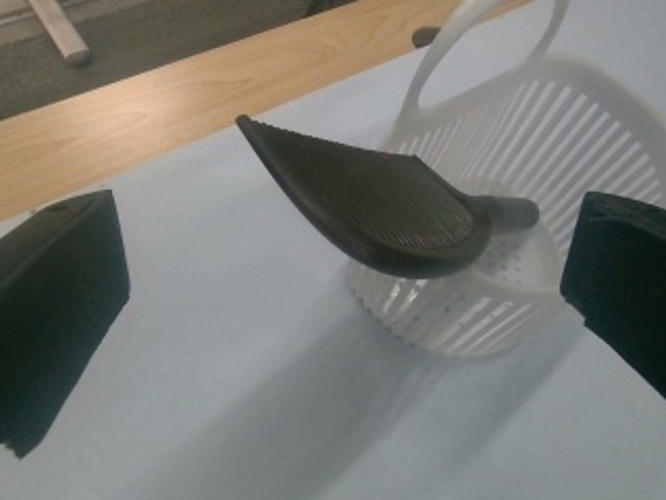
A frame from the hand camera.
Are the camera and the point at (67, 290) separated by more than 2.8 centimetres? yes
how far is it the point at (548, 128) to the point at (340, 280)
In cm, please. Number only. 13
how far away is the point at (592, 444) from the point at (67, 290)
In cm, please. Number only. 24
Estimate the camera's range to the point at (175, 357). In cm, please. Number only. 21
Estimate how far the point at (175, 357) lies from the point at (579, 388) in the physical scene. In cm, please. Number only. 20
Could you estimate how far the point at (340, 280) is from the camera, in cm? Number only. 24
Could you check if the point at (388, 253) is closer to the camera than 14 centimetres? yes
